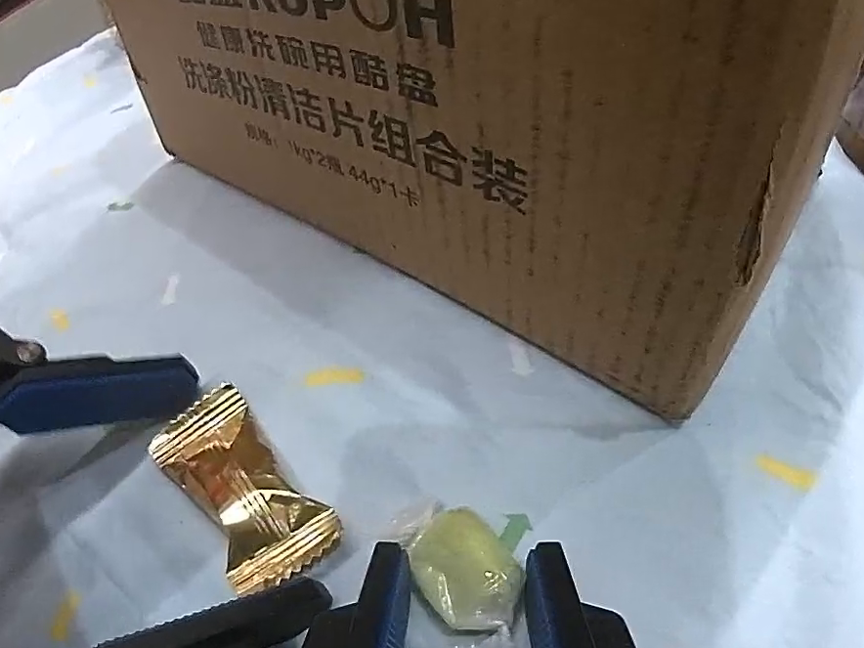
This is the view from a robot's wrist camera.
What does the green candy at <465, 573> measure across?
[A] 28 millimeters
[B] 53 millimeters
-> [A]
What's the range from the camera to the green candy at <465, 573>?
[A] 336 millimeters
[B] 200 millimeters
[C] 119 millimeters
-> [C]
